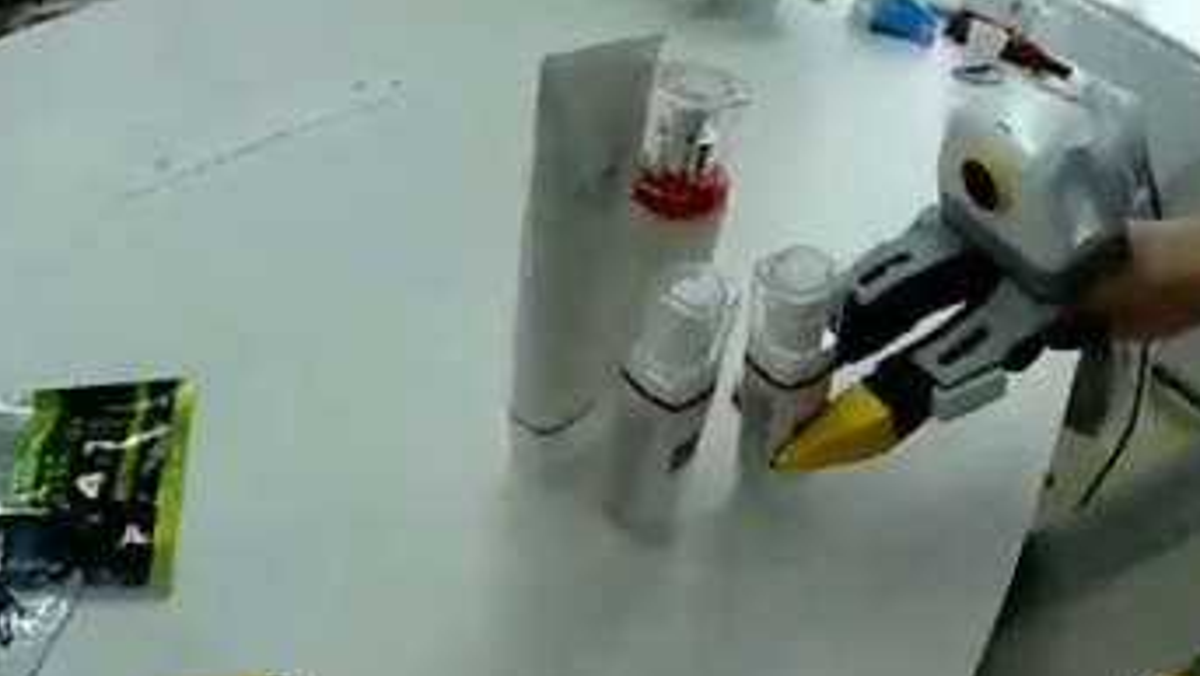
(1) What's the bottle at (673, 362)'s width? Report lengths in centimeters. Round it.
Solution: Around 3 cm.
